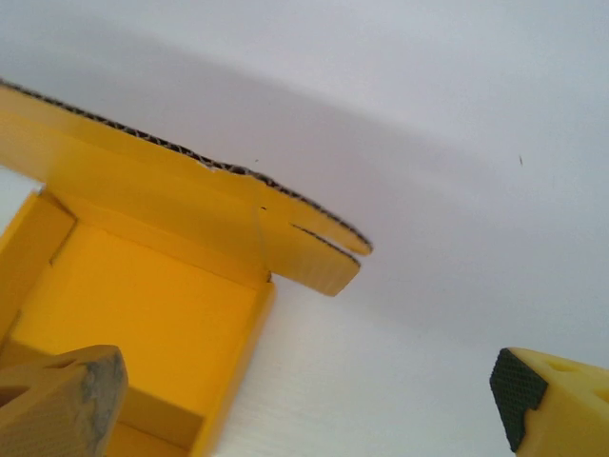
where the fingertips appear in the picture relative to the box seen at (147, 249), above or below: below
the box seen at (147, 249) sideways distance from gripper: left 0.11 m
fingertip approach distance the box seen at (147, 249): 0.14 m
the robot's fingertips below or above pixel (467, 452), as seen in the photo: above
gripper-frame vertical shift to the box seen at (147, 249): down 0.05 m
